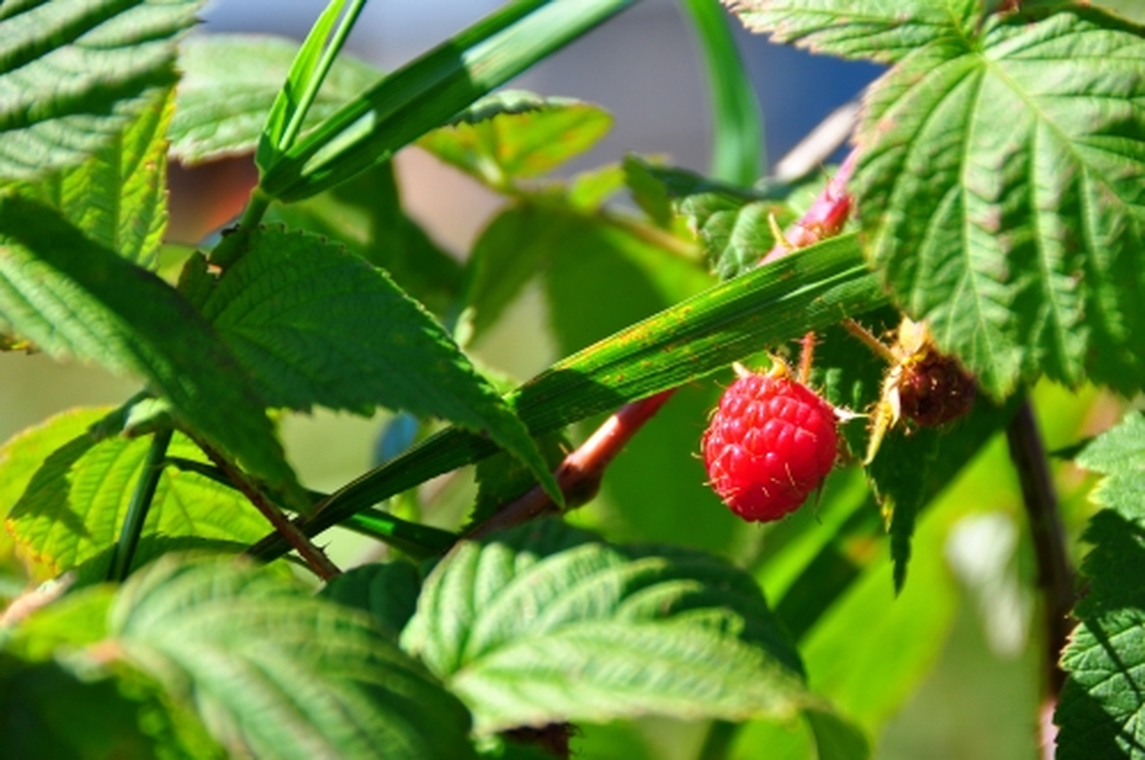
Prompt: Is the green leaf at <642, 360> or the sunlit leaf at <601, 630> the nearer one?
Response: sunlit leaf

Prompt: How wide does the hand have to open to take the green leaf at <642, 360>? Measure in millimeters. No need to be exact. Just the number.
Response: 8

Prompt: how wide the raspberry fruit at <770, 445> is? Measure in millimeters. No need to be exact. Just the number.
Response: 16

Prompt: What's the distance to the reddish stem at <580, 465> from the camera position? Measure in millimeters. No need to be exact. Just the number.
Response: 249

